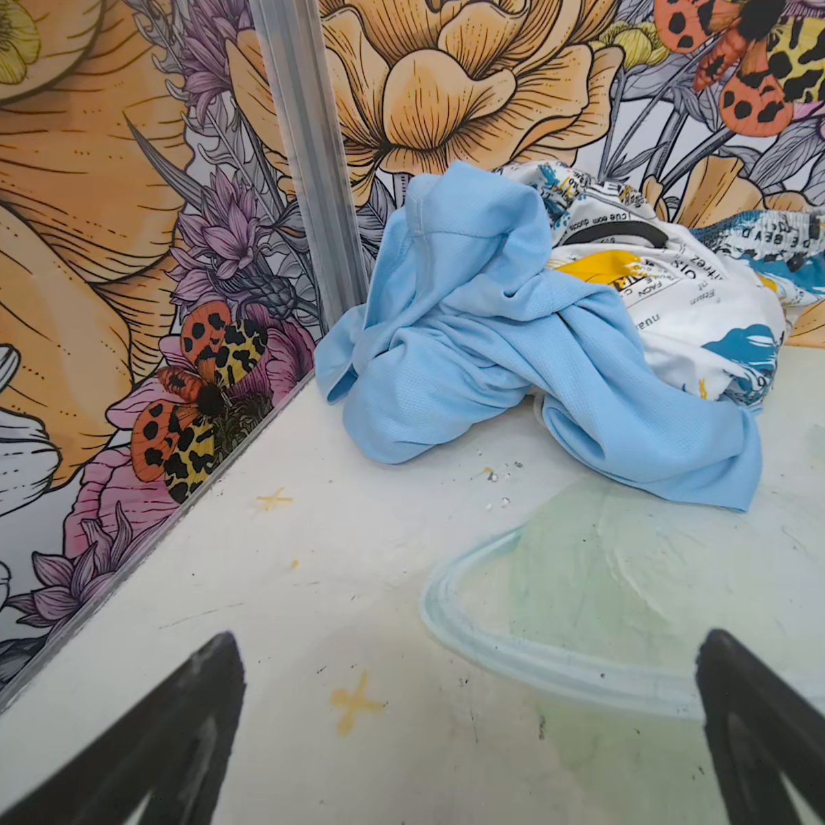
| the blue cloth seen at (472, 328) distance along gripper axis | 20.2 centimetres. |
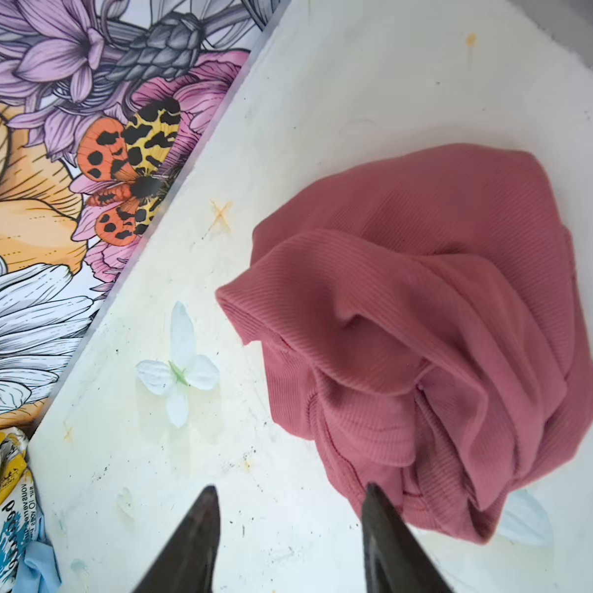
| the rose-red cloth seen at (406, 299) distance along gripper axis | 4.0 centimetres. |
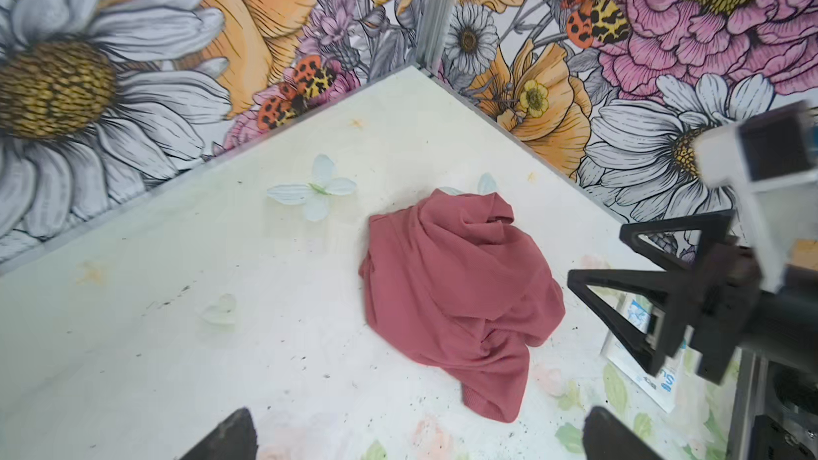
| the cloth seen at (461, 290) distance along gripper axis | 24.7 centimetres. |
